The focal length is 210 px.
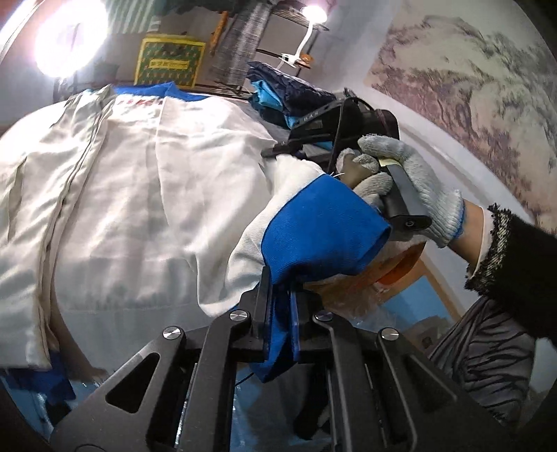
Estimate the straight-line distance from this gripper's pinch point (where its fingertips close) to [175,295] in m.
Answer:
0.09

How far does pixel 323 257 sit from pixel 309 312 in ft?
0.09

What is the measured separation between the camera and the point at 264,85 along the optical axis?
1.680 feet

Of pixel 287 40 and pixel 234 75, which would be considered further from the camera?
pixel 287 40

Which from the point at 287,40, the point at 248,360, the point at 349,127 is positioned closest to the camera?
the point at 248,360

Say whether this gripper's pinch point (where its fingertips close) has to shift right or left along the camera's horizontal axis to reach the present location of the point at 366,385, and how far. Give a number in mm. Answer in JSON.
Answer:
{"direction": "right", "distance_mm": 25}

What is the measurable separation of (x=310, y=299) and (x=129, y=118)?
451 millimetres

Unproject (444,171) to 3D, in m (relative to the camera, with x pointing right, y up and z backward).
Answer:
(0.865, 0.264, -0.871)

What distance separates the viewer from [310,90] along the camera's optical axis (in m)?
0.47

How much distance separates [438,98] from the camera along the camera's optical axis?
31.65 inches

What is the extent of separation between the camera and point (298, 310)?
0.283 ft

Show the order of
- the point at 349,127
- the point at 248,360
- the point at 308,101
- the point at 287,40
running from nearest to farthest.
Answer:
the point at 248,360 → the point at 349,127 → the point at 308,101 → the point at 287,40

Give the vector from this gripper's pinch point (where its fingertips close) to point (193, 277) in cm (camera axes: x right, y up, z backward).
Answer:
(-7.0, -1.1, -3.2)

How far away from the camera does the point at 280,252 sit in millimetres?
113

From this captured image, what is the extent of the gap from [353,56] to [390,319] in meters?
1.73

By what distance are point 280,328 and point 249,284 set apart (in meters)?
0.06

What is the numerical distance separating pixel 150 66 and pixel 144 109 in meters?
0.76

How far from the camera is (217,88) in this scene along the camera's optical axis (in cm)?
107.5

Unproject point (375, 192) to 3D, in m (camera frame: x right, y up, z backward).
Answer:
(0.077, 0.023, -0.161)

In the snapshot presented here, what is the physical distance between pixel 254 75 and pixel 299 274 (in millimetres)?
654

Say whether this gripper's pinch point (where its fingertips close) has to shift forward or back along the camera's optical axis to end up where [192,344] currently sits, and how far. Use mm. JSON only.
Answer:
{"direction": "back", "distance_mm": 64}

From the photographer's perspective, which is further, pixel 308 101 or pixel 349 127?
pixel 308 101

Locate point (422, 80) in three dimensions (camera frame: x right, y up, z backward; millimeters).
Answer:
(839, 828, -851)

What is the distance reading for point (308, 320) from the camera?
81mm

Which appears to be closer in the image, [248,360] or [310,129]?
[248,360]

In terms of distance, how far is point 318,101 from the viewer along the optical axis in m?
0.49

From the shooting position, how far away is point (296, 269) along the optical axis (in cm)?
10.5
